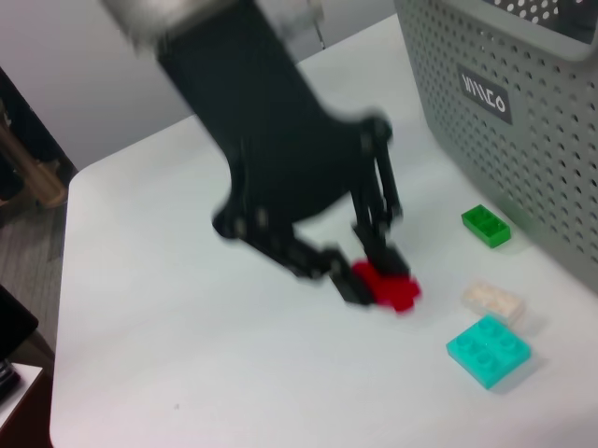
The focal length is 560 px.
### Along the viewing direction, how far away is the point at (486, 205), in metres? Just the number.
0.398

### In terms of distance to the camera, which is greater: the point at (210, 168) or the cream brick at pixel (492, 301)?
point at (210, 168)

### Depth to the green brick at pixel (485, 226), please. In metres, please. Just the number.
0.370

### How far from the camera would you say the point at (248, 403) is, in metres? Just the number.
0.349

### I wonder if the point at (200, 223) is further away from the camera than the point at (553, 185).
Yes

